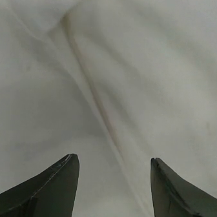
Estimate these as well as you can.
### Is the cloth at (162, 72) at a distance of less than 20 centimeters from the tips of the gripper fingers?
yes

